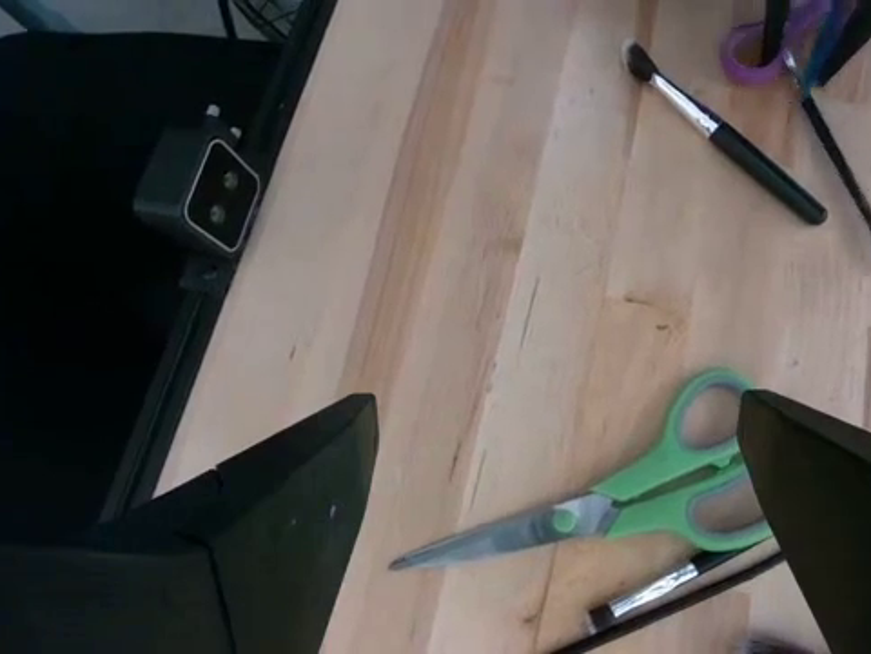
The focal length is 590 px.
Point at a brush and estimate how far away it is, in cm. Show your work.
Location: (724, 137)
Edge pixels: (623, 49), (823, 222)
Apparent size = √((823 - 623)² + (222 - 49)²) = 264 px
Actual size ≈ 14.1 cm
Depth = focal length × actual size / apparent size = 590 × 14.1 / 264 = 31.5 cm
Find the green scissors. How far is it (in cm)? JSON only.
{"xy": [606, 515], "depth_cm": 25.9}
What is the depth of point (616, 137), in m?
0.319
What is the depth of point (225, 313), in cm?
29.2
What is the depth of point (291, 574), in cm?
7.5
